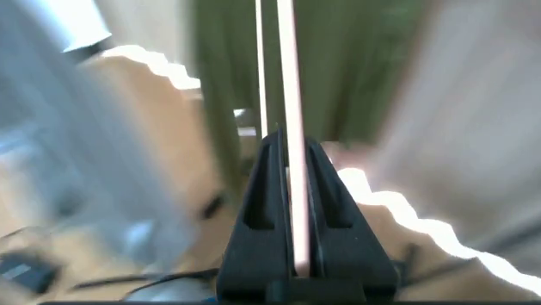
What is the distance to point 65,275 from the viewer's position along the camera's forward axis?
1.007 meters

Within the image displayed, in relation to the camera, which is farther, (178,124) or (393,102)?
(178,124)

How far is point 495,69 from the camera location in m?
0.580

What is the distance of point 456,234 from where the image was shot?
3.369ft

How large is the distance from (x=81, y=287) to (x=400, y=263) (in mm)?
1143

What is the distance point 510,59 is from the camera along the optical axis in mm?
553

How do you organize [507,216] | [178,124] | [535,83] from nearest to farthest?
[535,83]
[507,216]
[178,124]

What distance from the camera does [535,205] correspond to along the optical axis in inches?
31.33

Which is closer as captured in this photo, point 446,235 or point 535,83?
point 535,83

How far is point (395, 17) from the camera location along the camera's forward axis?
1.865ft

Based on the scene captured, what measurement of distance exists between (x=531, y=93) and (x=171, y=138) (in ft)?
3.835

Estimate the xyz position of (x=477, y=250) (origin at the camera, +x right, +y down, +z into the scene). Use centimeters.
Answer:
(75.7, 35.7, 101.3)

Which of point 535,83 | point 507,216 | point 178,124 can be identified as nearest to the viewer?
point 535,83

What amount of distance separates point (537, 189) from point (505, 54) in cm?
45.1

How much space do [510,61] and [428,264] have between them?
0.725 meters

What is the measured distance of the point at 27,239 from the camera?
3.550 feet

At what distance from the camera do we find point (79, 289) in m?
0.981

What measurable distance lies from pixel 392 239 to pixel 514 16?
30.36 inches

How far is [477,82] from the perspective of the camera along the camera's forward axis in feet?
2.026

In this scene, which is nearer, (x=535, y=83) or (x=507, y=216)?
(x=535, y=83)

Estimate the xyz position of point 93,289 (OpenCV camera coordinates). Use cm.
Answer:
(-63.4, 48.8, 98.0)

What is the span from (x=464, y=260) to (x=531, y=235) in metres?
0.226

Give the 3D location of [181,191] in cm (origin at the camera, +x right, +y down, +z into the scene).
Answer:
(-35.6, 15.6, 110.7)
